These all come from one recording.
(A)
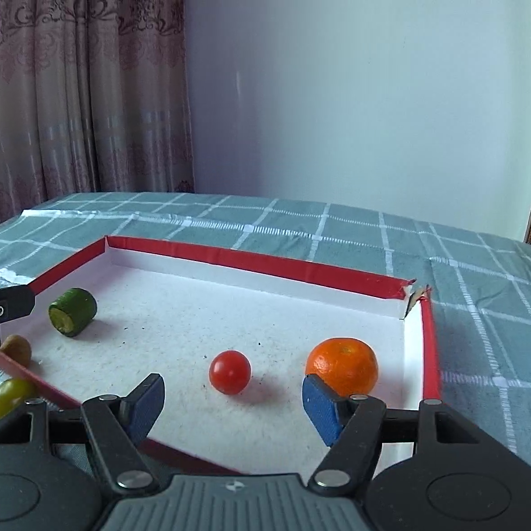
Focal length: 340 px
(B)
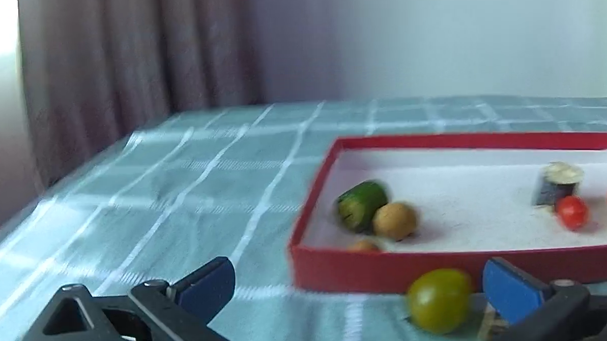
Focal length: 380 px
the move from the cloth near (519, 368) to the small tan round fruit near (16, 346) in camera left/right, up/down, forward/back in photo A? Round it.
Left 0.40m, up 0.02m and forward 0.01m.
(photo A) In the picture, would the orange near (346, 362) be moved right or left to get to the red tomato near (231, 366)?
Left.
